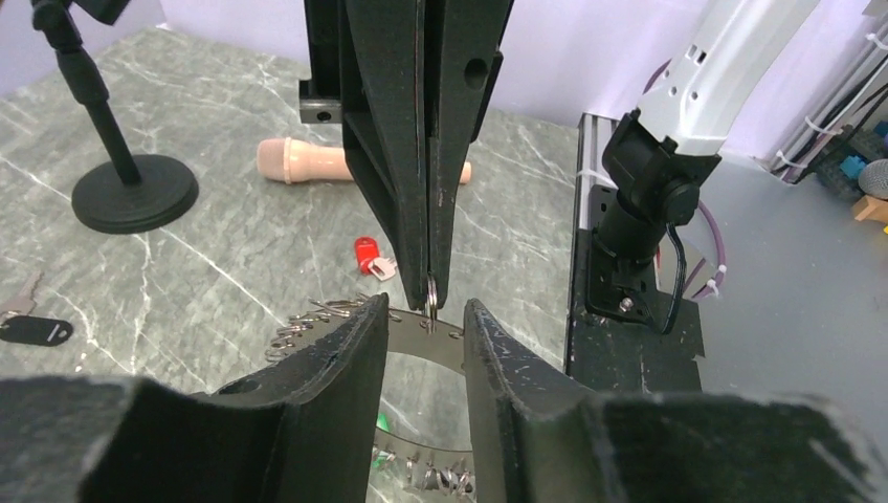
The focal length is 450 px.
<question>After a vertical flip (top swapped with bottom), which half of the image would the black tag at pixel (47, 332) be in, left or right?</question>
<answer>Left</answer>
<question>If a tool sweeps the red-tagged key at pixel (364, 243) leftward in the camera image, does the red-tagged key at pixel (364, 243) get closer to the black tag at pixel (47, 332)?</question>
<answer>Yes</answer>
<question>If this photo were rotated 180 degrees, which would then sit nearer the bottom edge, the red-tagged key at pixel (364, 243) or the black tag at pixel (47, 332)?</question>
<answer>The red-tagged key</answer>
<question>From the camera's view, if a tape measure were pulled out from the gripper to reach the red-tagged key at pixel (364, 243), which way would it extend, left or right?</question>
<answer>Left</answer>
